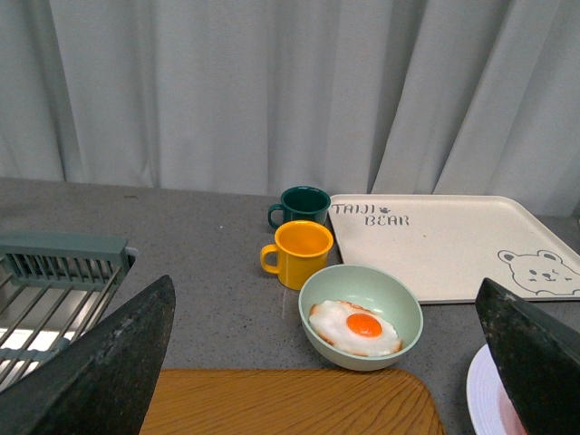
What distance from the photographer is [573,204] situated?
0.687m

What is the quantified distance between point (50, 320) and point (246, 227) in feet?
1.024

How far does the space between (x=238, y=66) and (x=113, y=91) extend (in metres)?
0.217

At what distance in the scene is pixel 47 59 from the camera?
59.4 cm

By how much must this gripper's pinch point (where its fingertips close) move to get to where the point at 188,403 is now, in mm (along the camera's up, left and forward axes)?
(-153, 106, 238)

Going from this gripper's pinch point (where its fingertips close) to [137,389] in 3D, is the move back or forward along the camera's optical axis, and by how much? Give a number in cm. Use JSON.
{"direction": "back", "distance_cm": 2.2}

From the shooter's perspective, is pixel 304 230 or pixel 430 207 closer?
pixel 304 230

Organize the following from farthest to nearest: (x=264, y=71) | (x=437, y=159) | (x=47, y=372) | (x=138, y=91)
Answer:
1. (x=437, y=159)
2. (x=138, y=91)
3. (x=264, y=71)
4. (x=47, y=372)

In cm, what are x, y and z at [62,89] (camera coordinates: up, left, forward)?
(23.1, 39.2, 61.9)

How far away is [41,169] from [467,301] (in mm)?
780

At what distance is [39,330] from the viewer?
47.8cm

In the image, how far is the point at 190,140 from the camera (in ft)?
2.105

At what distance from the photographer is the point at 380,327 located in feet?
1.360

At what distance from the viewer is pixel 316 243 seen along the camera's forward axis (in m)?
0.500

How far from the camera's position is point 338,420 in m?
0.333

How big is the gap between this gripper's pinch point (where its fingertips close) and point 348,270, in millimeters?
358

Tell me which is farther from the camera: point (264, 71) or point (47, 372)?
point (264, 71)

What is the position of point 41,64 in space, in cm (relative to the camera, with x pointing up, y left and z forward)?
(26.3, 41.3, 59.7)

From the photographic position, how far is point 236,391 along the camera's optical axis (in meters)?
0.352

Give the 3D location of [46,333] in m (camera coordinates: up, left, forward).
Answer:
(-0.146, 0.319, 0.472)

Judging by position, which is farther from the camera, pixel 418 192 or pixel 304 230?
pixel 418 192

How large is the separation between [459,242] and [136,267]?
51.3 cm

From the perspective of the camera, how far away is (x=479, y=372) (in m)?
0.366

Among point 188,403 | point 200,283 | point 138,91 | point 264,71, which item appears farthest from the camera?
point 138,91

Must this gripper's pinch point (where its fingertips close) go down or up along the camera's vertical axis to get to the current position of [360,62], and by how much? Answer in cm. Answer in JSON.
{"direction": "up", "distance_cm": 26.4}

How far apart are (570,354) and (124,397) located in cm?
9.0

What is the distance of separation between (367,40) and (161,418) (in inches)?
21.47
